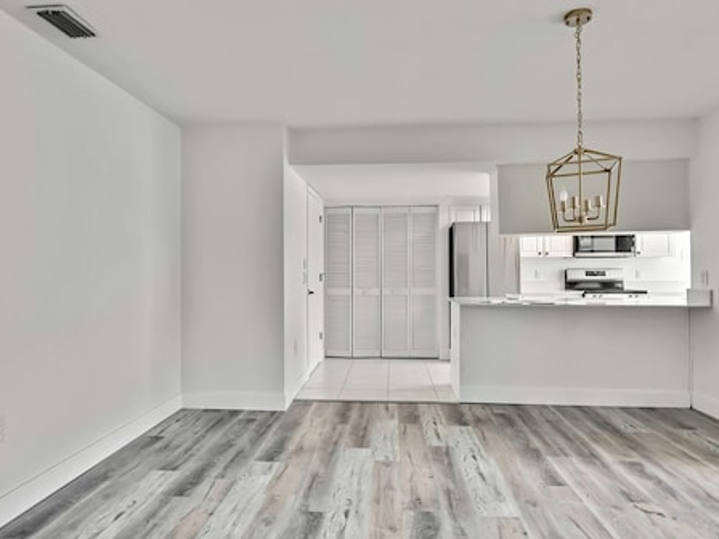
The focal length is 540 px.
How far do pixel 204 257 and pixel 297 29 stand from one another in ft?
7.57

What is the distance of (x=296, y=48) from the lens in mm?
2952

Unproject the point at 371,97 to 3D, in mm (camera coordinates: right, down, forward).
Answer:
(81, -1209, 3784)

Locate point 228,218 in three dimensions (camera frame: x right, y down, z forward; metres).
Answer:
(-1.09, -0.42, 4.47)

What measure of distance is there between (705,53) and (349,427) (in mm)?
3240

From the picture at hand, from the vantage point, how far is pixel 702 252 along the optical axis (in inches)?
177

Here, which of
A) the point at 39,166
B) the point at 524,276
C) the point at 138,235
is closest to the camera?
the point at 39,166

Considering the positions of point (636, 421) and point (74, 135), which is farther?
point (636, 421)

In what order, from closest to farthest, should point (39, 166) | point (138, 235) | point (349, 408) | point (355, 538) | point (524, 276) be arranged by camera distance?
point (355, 538) → point (39, 166) → point (138, 235) → point (349, 408) → point (524, 276)

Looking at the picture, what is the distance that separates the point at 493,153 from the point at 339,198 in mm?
2465

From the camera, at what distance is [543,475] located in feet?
9.91

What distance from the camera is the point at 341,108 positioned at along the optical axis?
4.05 m

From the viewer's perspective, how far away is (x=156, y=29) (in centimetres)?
270

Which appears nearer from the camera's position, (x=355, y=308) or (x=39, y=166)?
(x=39, y=166)

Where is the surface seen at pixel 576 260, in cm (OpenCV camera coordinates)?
(277, -12, 701)

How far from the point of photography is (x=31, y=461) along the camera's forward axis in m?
2.61

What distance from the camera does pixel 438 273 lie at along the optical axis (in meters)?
7.15

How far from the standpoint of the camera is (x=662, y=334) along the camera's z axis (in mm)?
4612

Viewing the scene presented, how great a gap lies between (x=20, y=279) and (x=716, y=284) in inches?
186

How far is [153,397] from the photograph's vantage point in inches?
157

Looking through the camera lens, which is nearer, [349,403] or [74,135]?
[74,135]

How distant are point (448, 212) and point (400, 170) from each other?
2.43 meters

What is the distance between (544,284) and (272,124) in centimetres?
428
